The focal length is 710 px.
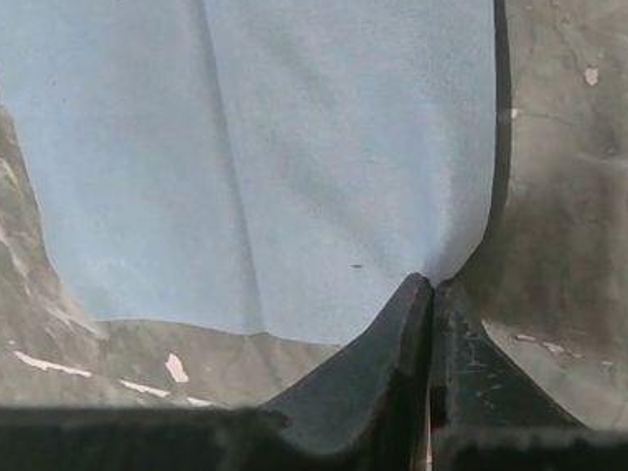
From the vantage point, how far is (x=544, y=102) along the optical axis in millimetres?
126

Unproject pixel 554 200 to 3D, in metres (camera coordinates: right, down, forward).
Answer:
(0.046, -0.007, 0.131)

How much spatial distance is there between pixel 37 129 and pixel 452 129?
0.115m

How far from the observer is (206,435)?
0.118ft

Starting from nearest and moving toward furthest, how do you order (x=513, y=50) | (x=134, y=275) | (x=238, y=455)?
(x=238, y=455) < (x=513, y=50) < (x=134, y=275)

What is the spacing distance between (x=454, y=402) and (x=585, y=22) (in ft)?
0.241

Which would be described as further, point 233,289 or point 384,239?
point 233,289

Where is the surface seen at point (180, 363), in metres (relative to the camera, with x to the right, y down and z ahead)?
(-0.034, 0.034, 0.203)

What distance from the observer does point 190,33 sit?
0.163 metres

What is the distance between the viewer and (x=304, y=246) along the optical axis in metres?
0.167

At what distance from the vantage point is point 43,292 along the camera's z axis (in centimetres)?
22.2

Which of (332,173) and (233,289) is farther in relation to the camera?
(233,289)

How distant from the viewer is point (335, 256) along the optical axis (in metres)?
0.163

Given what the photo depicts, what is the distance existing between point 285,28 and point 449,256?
0.057m

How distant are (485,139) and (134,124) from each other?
3.49 inches

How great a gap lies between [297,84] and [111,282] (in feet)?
0.278

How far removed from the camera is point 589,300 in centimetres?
13.4

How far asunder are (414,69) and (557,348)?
0.064 m

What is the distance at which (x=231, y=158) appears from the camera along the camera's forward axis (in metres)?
0.170

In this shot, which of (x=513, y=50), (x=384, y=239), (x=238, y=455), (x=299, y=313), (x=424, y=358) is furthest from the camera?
(x=299, y=313)

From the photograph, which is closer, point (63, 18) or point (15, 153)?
point (63, 18)

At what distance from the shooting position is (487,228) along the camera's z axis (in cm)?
14.1

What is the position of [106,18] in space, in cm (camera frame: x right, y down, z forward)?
(-4.6, -5.0, 17.4)
